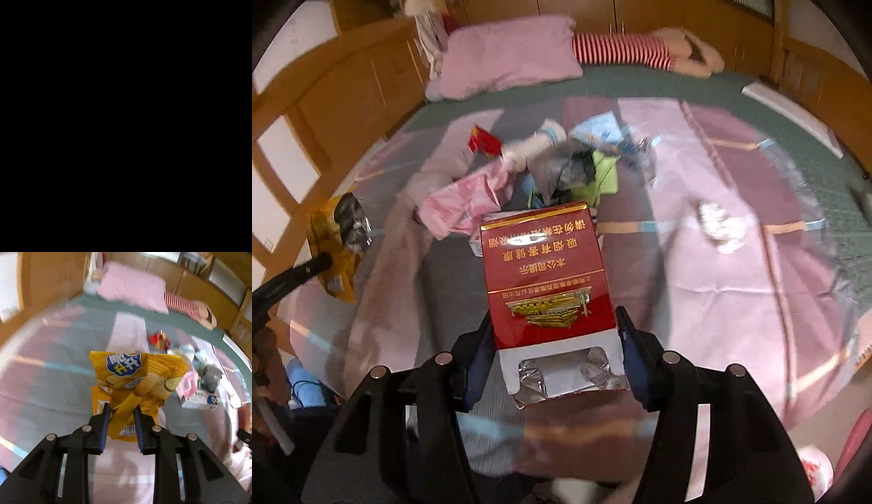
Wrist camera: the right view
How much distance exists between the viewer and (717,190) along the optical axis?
254mm

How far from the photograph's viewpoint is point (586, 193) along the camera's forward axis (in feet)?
0.838

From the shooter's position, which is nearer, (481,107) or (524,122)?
(524,122)

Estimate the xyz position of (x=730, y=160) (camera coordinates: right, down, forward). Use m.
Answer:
(0.289, -0.154, 0.306)

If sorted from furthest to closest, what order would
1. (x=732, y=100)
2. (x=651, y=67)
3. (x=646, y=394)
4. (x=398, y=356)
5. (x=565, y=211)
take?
(x=651, y=67) → (x=732, y=100) → (x=398, y=356) → (x=565, y=211) → (x=646, y=394)

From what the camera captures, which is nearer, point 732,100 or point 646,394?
point 646,394

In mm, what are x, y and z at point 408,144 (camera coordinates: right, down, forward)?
(-398, -284, 495)

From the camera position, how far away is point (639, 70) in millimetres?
656

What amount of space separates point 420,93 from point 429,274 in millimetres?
914

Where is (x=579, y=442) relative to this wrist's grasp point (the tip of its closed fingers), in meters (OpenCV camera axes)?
(0.015, 0.113, 0.012)

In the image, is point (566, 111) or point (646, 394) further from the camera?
point (566, 111)

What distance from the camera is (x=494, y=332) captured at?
98 millimetres

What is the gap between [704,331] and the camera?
17.6 cm

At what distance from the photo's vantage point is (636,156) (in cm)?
32.2

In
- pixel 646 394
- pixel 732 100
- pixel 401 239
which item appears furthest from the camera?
pixel 732 100

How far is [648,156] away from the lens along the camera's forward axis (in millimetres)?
318

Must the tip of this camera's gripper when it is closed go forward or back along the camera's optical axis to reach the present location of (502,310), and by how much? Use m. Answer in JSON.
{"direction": "back", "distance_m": 0.029}

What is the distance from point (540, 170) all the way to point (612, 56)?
0.847 metres

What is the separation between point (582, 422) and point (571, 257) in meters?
0.139

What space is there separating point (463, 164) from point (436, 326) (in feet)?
0.932

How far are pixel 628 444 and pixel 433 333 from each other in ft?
0.681

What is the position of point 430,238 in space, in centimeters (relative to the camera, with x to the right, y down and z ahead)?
(-17.2, -1.7, 28.5)

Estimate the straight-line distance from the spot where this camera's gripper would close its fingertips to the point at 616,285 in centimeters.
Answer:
10.2

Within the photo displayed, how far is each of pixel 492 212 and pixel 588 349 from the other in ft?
0.627

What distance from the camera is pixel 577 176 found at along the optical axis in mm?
225

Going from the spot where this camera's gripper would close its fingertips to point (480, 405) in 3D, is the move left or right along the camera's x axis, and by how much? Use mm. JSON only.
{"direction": "left", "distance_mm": 68}

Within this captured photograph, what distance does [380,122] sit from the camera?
1.762 ft
